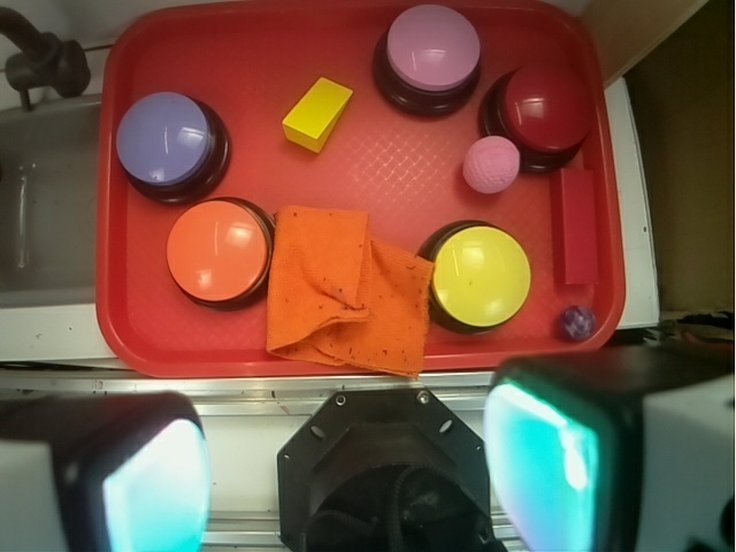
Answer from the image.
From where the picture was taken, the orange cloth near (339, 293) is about 26.2 cm away.
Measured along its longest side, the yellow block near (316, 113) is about 5.9 cm.
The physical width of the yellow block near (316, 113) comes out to 3.3 cm.
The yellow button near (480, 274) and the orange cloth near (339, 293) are 10.0 cm apart.
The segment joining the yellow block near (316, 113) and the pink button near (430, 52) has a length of 9.5 cm.
